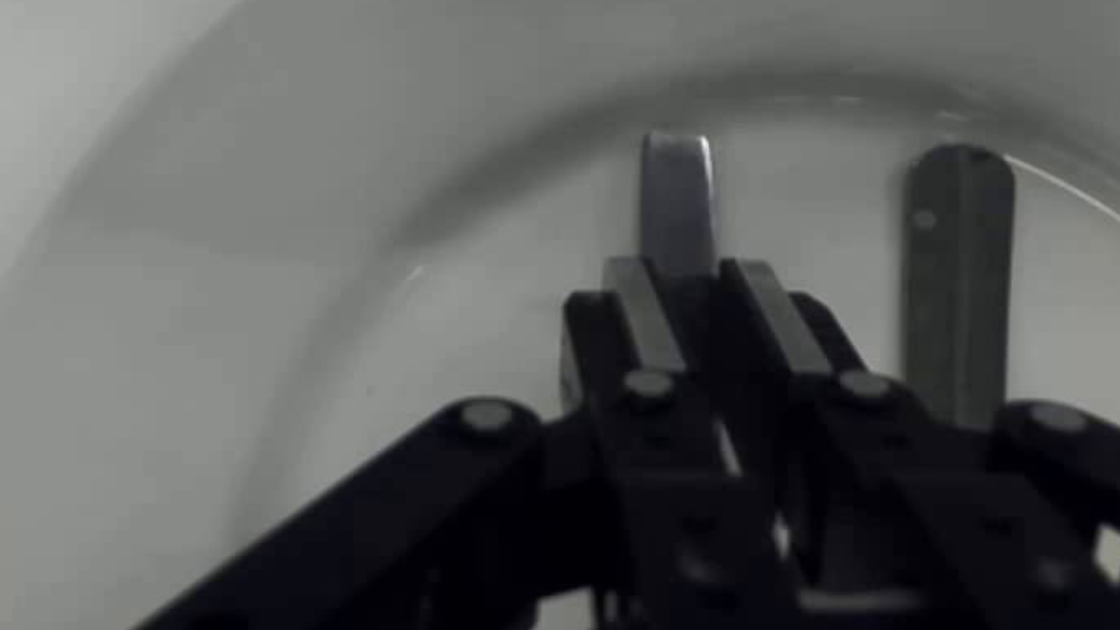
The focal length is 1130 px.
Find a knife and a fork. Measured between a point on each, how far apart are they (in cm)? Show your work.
Knife: at (678, 196), depth ≈ 17.3 cm
Fork: at (959, 282), depth ≈ 17.1 cm
Difference in the image plane ≈ 4.4 cm
Depth difference = 17.3 − 17.1 = 0.2 cm
Distance = √(difference in the image plane² + depth difference²) = √(4.4² + 0.2²) = 4.4 cm
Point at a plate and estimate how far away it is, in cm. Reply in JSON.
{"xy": [173, 234], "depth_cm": 16.2}
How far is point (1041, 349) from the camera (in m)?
0.173
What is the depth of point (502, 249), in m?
0.175
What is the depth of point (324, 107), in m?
0.165
